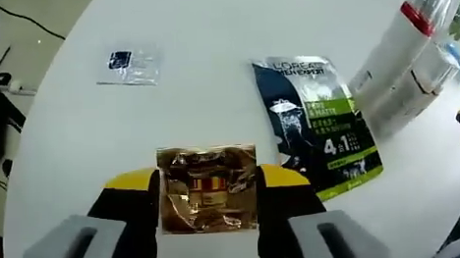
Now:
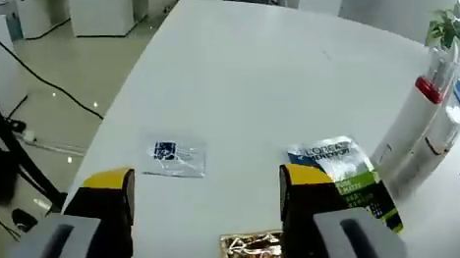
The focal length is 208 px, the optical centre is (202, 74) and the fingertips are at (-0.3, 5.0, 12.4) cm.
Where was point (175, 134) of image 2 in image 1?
[132, 43]
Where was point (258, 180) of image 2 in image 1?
[217, 90]
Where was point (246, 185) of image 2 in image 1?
[202, 95]
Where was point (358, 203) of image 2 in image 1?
[332, 130]
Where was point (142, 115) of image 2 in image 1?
[102, 29]
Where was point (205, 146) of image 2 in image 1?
[161, 54]
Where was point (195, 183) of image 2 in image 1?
[147, 91]
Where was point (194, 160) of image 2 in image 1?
[148, 68]
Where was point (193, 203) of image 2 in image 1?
[143, 113]
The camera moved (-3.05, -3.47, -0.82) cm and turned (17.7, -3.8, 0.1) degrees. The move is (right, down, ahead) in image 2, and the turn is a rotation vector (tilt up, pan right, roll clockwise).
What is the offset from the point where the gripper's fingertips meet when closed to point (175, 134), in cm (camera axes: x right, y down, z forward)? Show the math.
In image 1: (132, 43)
Lens distortion: small
With the camera's turn undone = (132, 43) rotated by (-17.7, 3.8, -0.1) degrees = (147, 108)
Parallax in x = 147 - 175 = -28 px
Pixels from centre = 147 - 202 = -55 px
Depth = (focal length · move right - pixels from centre · move ahead) / parallax = (208 · (-3.05) - (-55) · (-0.82)) / (-28) = (-634.4 - 45.1) / (-28) = -679.5 / (-28) = 24.3 cm
Right of the camera ≈ -3.3 cm
Down from the camera ≈ 7.3 cm
From the fingertips = (right, down, depth) - fingertips = (-3.3, 7.3, 24.3) - (-0.3, 5.0, 12.4) = (-3.0, 2.3, 11.9) cm
Between the fingers? no
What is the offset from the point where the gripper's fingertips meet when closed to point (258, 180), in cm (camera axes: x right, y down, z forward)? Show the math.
In image 1: (217, 90)
Lens distortion: too large to triangulate
Depth by eye ≈ 18.4 cm
Right of the camera ≈ 5.6 cm
Down from the camera ≈ 10.7 cm
From the fingertips = (right, down, depth) - fingertips = (5.6, 10.7, 18.4) - (-0.3, 5.0, 12.4) = (5.9, 5.7, 6.0) cm
Between the fingers? no
